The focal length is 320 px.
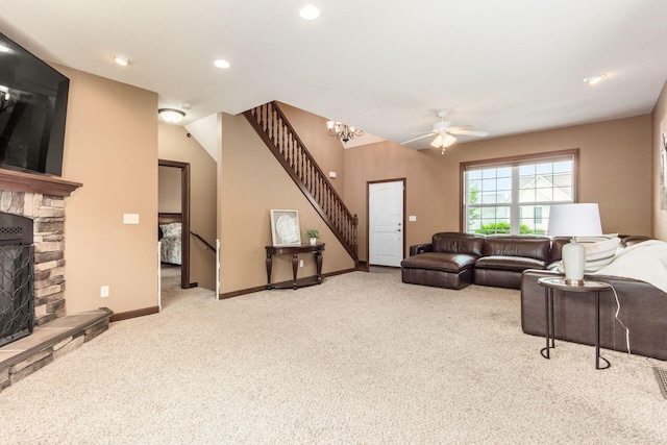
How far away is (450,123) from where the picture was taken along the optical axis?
4656 millimetres

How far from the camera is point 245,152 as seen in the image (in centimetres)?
491

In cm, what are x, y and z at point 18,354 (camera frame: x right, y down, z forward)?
(-216, 90, 222)

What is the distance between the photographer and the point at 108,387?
2121 mm

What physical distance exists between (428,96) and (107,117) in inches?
146

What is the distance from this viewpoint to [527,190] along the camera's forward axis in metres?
5.97

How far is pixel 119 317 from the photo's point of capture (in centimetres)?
360

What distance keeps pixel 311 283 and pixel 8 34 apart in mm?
4425

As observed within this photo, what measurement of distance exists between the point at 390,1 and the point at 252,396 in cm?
278

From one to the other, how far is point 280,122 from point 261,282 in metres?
2.73

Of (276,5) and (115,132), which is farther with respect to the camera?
(115,132)

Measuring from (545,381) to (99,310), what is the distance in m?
4.05

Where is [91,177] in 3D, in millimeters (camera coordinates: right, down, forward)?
(-2536, -469, 3400)

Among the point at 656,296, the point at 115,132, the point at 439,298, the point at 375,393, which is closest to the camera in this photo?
the point at 375,393

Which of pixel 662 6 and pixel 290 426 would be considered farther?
pixel 662 6

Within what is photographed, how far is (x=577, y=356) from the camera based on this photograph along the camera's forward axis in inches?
101

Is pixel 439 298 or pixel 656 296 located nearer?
pixel 656 296

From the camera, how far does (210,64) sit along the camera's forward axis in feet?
10.5

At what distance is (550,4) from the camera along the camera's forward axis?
2.34 metres

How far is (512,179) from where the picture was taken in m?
6.13

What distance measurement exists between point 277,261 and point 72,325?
2.85m

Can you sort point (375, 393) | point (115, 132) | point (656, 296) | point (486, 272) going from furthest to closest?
1. point (486, 272)
2. point (115, 132)
3. point (656, 296)
4. point (375, 393)

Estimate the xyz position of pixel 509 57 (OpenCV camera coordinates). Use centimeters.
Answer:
(169, -158, 312)
